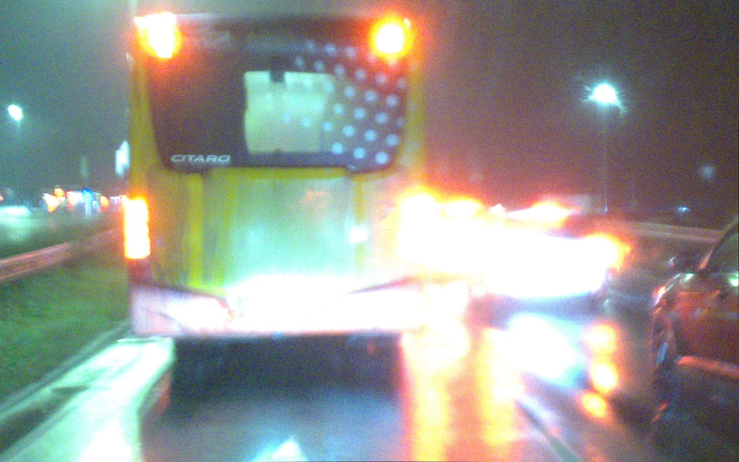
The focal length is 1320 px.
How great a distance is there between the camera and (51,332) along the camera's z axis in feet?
45.8

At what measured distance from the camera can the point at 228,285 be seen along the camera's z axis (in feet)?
35.2

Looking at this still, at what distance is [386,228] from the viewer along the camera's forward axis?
10755 millimetres

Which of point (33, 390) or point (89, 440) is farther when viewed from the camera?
point (33, 390)

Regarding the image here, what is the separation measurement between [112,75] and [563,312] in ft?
29.6

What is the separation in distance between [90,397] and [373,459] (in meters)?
2.32

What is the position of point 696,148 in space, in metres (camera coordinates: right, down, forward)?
(15.45, -3.66, 61.91)

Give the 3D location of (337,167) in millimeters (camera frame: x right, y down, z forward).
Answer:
(-239, -479, 10755)

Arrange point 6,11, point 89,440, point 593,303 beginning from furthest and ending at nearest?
point 593,303
point 6,11
point 89,440

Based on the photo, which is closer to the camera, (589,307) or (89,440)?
(89,440)

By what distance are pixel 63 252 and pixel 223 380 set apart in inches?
382

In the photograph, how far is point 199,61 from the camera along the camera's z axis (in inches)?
421

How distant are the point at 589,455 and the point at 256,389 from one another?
3.61 metres

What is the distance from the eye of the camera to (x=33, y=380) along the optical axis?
10935 mm

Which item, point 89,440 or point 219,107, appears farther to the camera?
point 219,107

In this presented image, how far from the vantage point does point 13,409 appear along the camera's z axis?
9.76m

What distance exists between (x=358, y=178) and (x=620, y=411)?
2807mm

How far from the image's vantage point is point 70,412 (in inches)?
378

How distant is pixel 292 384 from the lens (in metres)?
11.1

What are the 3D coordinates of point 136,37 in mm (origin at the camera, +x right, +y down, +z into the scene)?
(-1867, -1514, 10669)

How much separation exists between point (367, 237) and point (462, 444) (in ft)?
8.85

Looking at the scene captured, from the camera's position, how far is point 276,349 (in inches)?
422

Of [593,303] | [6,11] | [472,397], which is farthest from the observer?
[593,303]
